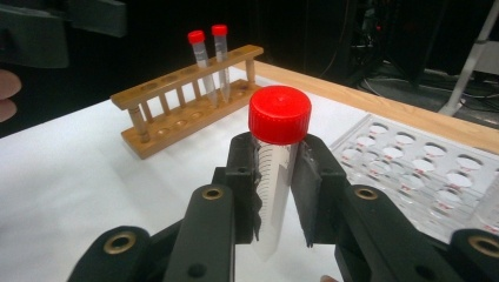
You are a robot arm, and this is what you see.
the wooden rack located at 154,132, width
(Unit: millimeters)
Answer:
89
